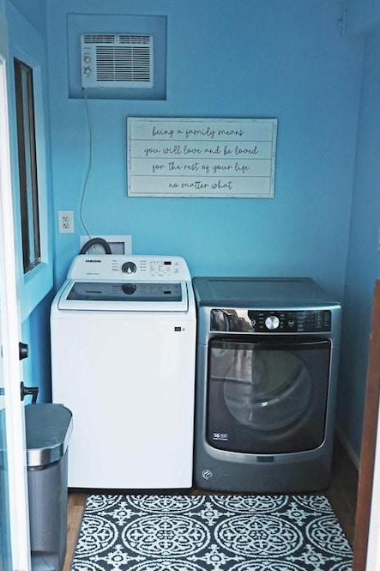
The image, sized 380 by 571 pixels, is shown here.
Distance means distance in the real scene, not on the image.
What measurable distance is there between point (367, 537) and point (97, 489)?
1755 millimetres

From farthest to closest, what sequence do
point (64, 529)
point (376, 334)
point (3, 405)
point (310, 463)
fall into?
1. point (310, 463)
2. point (64, 529)
3. point (3, 405)
4. point (376, 334)

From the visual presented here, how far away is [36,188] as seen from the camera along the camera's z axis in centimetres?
315

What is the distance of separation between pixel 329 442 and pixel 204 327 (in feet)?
2.62

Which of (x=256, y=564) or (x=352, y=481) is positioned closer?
(x=256, y=564)

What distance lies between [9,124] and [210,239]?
1.74 meters

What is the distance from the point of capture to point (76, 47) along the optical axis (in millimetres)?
3280

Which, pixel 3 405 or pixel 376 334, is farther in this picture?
pixel 3 405

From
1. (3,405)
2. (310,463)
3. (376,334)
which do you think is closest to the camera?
(376,334)

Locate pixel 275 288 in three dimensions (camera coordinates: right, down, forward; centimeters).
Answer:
(41, 1, 317)

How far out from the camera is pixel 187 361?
281 cm

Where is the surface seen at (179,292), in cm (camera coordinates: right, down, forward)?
(-5, 3, 302)

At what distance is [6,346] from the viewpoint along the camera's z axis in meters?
1.85

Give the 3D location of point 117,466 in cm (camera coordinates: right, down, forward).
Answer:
(-32, 80, 288)

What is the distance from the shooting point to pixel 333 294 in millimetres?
3571

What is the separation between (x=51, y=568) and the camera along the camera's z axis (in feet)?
7.51

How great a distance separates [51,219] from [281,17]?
148cm

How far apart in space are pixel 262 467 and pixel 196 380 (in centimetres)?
50

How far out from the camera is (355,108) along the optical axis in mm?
3397

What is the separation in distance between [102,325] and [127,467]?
0.65 meters

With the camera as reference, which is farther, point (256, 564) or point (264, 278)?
point (264, 278)

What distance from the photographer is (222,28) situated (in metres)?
3.29

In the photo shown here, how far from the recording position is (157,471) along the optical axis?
290cm
